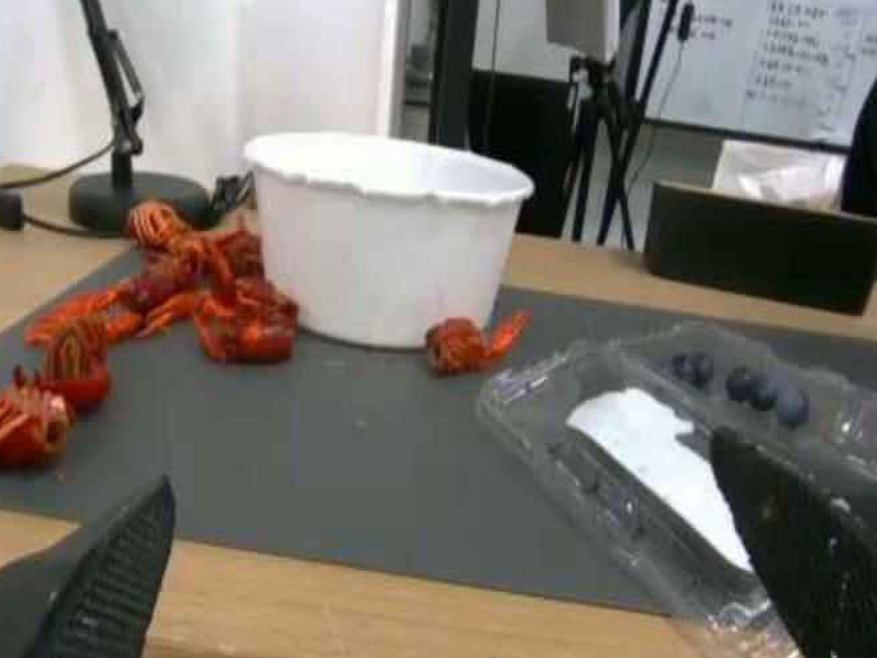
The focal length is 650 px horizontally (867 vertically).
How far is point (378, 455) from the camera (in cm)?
35.4
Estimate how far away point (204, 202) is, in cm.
69.8
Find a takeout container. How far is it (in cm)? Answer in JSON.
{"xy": [386, 234], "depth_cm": 42.8}
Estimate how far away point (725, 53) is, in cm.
233.7
